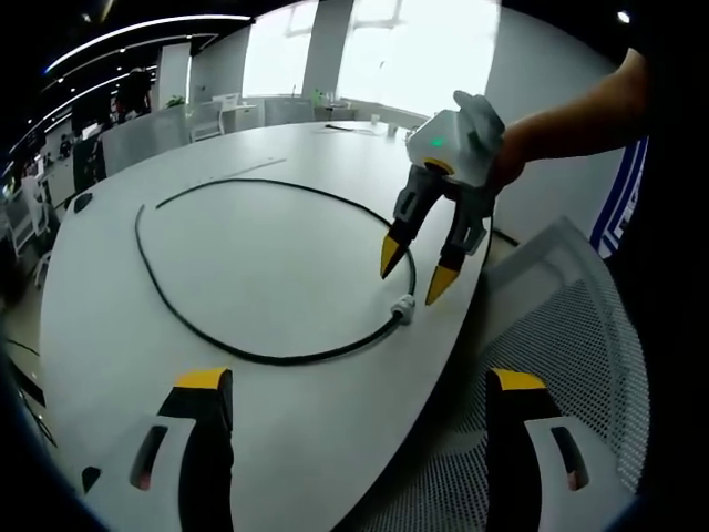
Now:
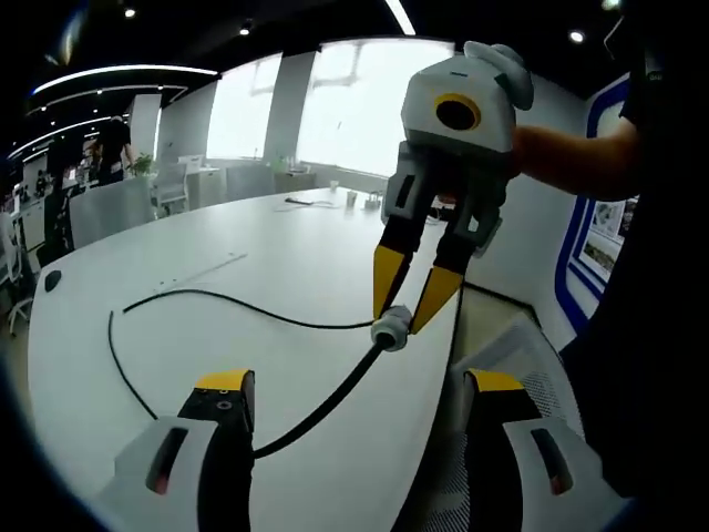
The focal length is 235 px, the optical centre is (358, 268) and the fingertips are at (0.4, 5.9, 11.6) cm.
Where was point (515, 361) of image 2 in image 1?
[556, 259]
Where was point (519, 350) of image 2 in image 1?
[559, 248]
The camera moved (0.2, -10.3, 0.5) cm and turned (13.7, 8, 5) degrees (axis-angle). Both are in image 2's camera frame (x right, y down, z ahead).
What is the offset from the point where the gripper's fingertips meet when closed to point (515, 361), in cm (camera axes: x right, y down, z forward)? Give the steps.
Match in image 1: (556, 259)
Lens distortion: too large to triangulate
Estimated depth: about 25.3 cm
Right of the camera: about 21.8 cm
Down from the camera: about 13.0 cm
From the fingertips = (right, down, depth) - fingertips = (21.8, 13.0, 25.3) - (0.4, 5.9, 11.6) = (21.4, 7.1, 13.7) cm
Between the fingers? no
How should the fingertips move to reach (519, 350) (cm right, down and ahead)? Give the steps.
Match in image 1: (559, 248)
Lens distortion: too large to triangulate
Estimated depth: about 25.8 cm
Right of the camera: about 22.5 cm
Down from the camera: about 11.6 cm
From the fingertips = (right, down, depth) - fingertips = (22.5, 11.6, 25.8) - (0.4, 5.9, 11.6) = (22.1, 5.7, 14.2) cm
Between the fingers? no
